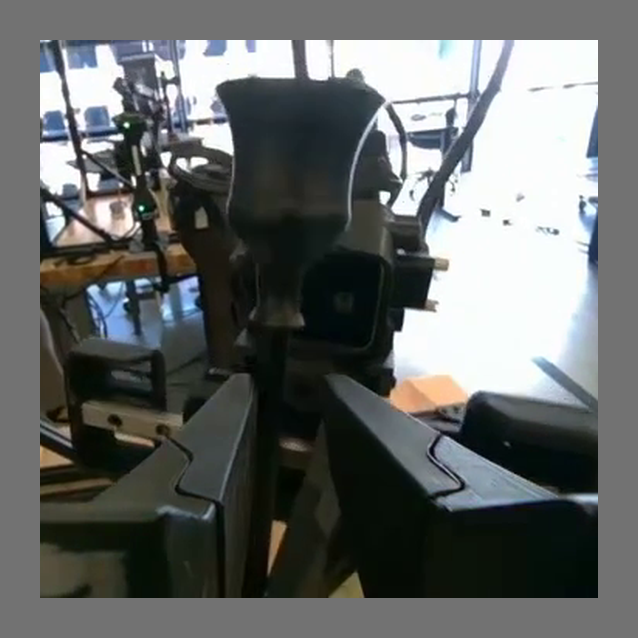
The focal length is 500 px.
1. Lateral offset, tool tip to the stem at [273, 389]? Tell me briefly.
About 6 mm to the left.
